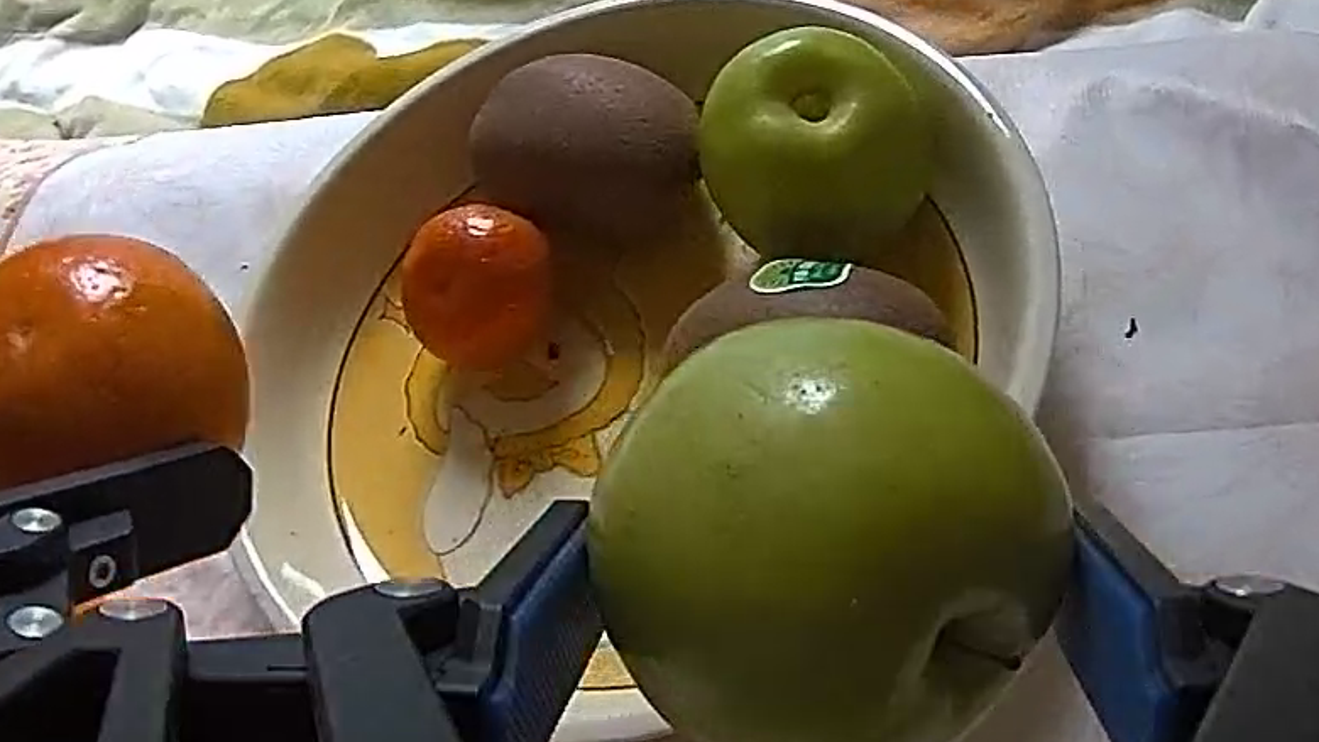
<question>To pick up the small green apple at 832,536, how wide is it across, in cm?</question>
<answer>4.6 centimeters</answer>
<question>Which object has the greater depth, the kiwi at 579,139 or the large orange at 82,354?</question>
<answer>the kiwi</answer>
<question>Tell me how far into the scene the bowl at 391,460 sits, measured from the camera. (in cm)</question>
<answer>29.4 centimeters</answer>
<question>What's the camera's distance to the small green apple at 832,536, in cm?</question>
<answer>11.0 centimeters</answer>
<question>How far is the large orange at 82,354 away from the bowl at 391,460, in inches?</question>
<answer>4.9 inches</answer>
